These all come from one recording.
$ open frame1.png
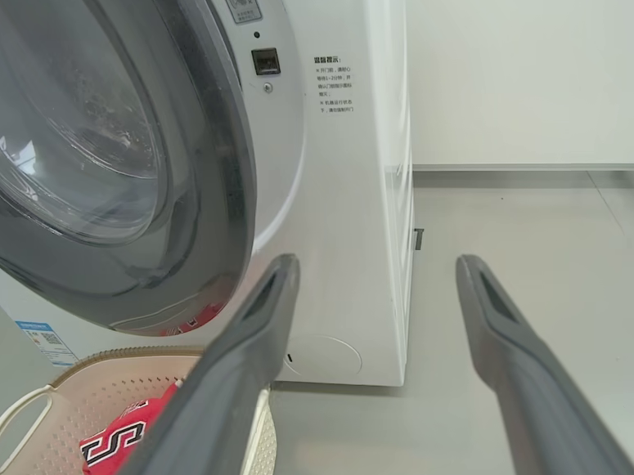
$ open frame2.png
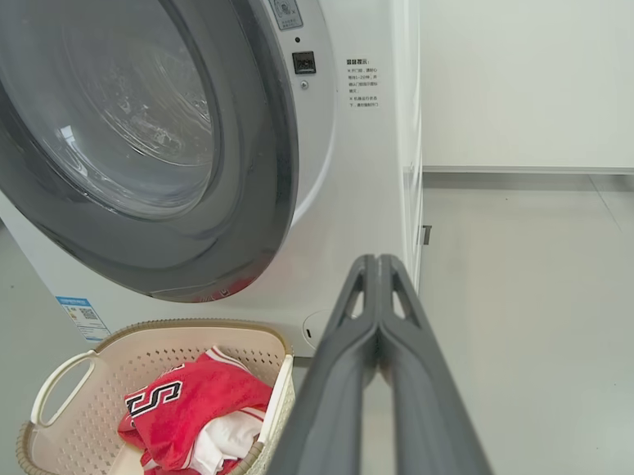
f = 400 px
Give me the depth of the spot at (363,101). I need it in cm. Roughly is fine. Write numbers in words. thirty-seven centimetres
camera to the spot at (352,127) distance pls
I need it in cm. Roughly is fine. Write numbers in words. thirty-nine centimetres
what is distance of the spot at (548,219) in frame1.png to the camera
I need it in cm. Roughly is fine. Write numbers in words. eighty-four centimetres
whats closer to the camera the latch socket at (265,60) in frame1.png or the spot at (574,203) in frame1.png the latch socket at (265,60) in frame1.png
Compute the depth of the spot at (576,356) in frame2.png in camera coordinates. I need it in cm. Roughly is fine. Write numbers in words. fifty-eight centimetres
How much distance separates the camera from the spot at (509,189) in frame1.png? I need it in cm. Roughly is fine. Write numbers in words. ninety-six centimetres
